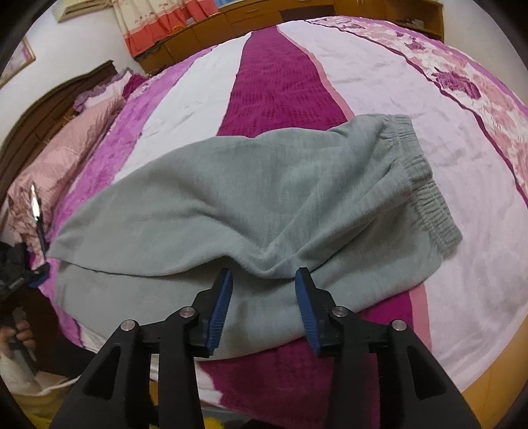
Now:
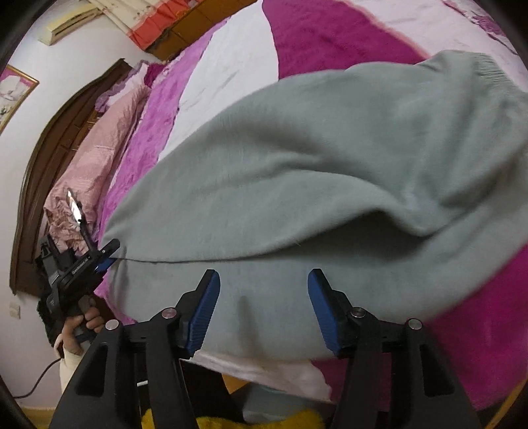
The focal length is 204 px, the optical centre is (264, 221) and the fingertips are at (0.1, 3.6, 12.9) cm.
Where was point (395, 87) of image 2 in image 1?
[295, 153]
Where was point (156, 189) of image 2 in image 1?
[105, 208]
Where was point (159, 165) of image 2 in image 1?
[112, 187]
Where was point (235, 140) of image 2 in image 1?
[166, 182]
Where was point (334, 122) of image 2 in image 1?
[232, 182]
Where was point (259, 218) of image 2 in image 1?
[170, 248]
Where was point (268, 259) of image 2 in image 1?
[172, 279]
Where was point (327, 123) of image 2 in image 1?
[225, 184]
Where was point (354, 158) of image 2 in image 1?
[237, 214]
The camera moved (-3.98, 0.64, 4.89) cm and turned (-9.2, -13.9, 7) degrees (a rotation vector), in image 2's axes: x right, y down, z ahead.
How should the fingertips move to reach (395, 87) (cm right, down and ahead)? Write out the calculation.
In image 1: (295, 153)
Lens distortion: too large to triangulate
Depth ≈ 11.2 cm
Right of the camera ≈ 10.7 cm
Down from the camera ≈ -10.9 cm
From the fingertips = (right, down, depth) − fingertips = (10.7, -10.9, 11.2) − (0.1, 3.6, 12.9) = (10.6, -14.5, -1.7) cm
Between the fingers? no
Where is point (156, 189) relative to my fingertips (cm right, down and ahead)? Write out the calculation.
In image 1: (105, 208)
Lens distortion: too large to triangulate
Depth ≈ 26.8 cm
Right of the camera ≈ -15.9 cm
Down from the camera ≈ -4.8 cm
From the fingertips = (right, down, depth) − fingertips = (-15.9, -4.8, 26.8) − (0.1, 3.6, 12.9) = (-16.0, -8.4, 13.9) cm
Between the fingers? no
